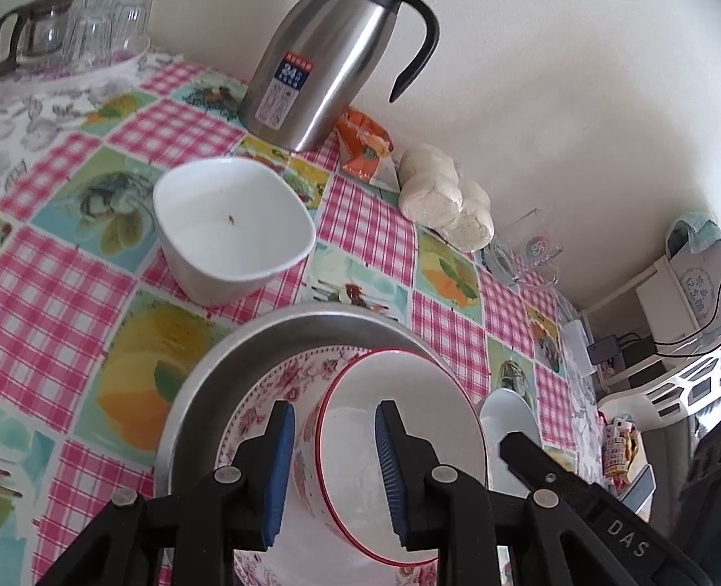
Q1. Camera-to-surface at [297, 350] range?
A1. ~19.7 cm.

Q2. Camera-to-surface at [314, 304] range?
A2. ~21.6 cm.

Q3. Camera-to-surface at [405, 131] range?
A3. ~52.8 cm.

